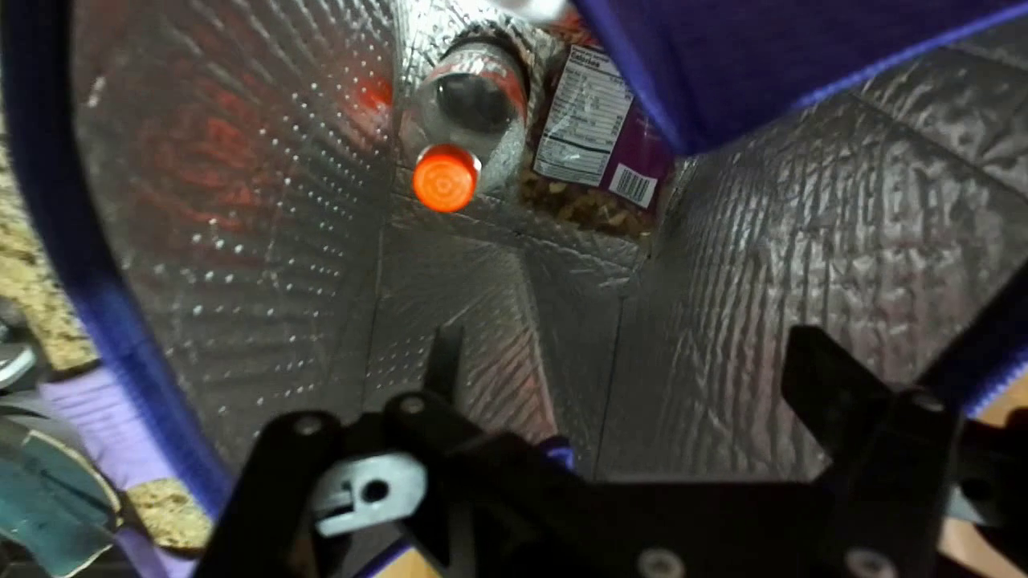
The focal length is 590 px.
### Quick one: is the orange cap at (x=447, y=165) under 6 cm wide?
yes

